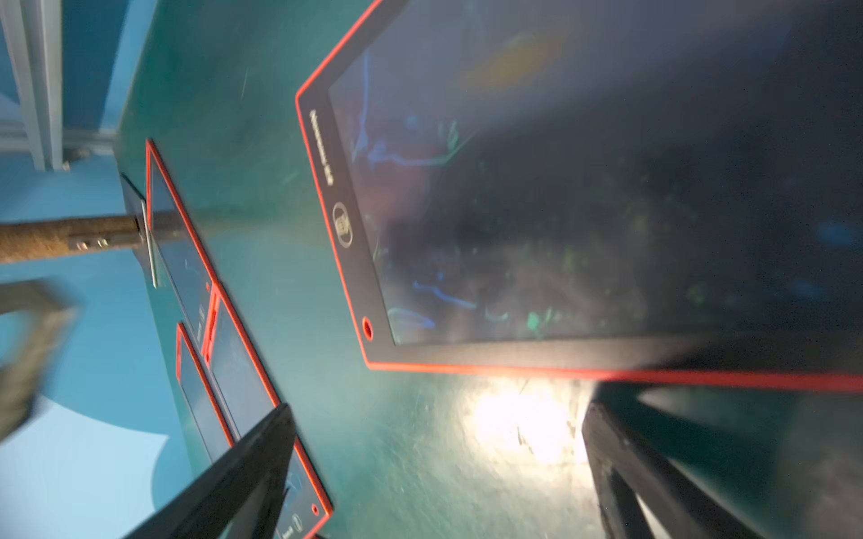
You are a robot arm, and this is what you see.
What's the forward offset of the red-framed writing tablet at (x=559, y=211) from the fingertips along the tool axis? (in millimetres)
27
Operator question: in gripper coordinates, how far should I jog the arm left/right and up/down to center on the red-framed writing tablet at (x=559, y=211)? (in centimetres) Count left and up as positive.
[-3.4, 5.8]
